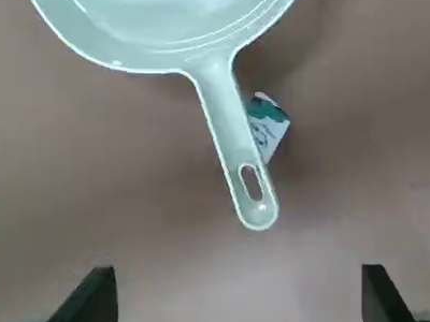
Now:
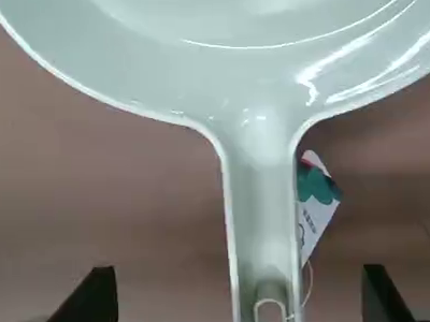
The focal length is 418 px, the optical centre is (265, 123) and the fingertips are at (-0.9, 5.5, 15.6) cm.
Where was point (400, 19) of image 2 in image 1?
out of view
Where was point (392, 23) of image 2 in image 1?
[275, 2]
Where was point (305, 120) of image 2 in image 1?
[236, 47]
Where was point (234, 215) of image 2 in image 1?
[210, 116]
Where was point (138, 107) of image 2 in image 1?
[141, 70]
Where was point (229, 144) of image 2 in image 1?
[197, 74]
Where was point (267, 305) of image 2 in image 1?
[245, 168]
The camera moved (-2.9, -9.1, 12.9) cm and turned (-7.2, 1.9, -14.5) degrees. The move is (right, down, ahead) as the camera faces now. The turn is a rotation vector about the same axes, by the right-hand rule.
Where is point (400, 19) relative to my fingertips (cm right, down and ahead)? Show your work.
Match in image 1: out of view, so can't triangulate
Estimated depth ≈ 19.4 cm
Right of the camera = (x − centre x) × depth ÷ focal length = (400 − 265) × 19.4 ÷ 418 = 6.3 cm
Down from the camera = (y − centre y) × depth ÷ focal length = (19 − 123) × 19.4 ÷ 418 = -4.8 cm
From the fingertips = (right, down, depth) − fingertips = (6.3, -4.8, 19.4) − (-0.9, 5.5, 15.6) = (7.2, -10.3, 3.8) cm
If I closed now, would that point be between the fingertips? no
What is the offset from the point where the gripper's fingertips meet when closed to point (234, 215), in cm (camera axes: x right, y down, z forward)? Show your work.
Match in image 1: (210, 116)
Lens distortion: small
With the camera's turn undone = (210, 116) rotated by (7.2, -1.9, 14.5) degrees = (205, 48)
Parallax in y = 48 − 215 = -167 px
Pixels from centre = 48 − 123 = -75 px
Depth = (focal length × move down − pixels from centre × move ahead) ÷ parallax = (418 × (-9.1) − (-75) × 12.9) ÷ (-167) = (-3803.8 − (-967.5)) ÷ (-167) = -2836.3 ÷ (-167) = 17.0 cm
Right of the camera = (x − centre x) × depth ÷ focal length = (234 − 265) × 17.0 ÷ 418 = -1.3 cm
Down from the camera = (y − centre y) × depth ÷ focal length = (215 − 123) × 17.0 ÷ 418 = 3.7 cm
From the fingertips = (right, down, depth) − fingertips = (-1.3, 3.7, 17.0) − (-0.9, 5.5, 15.6) = (-0.4, -1.8, 1.4) cm
If I closed now, would that point be between the fingertips? no
